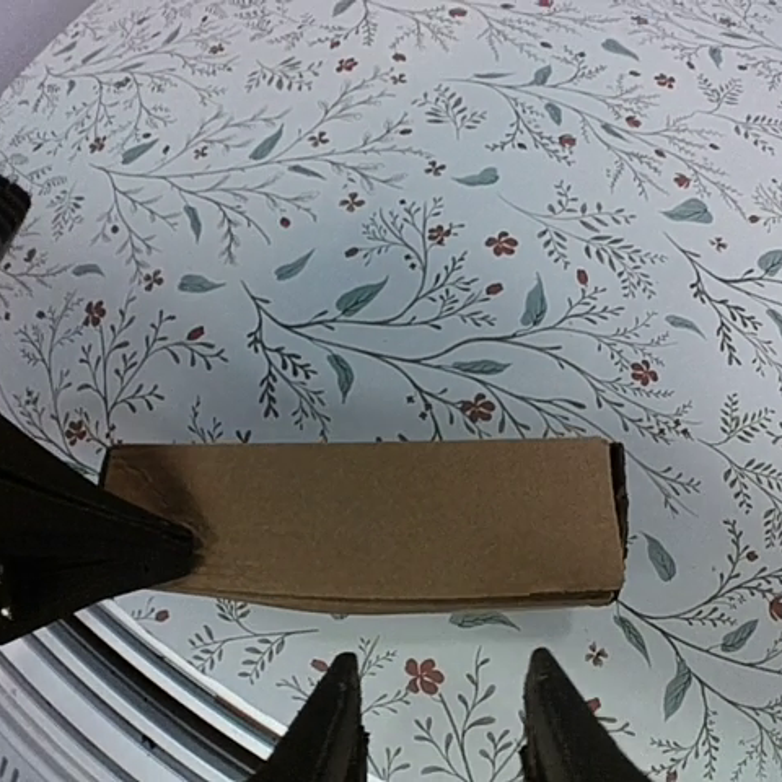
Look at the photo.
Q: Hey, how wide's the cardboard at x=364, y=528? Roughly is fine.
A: 53 millimetres
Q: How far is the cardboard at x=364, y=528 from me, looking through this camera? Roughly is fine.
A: 167 millimetres
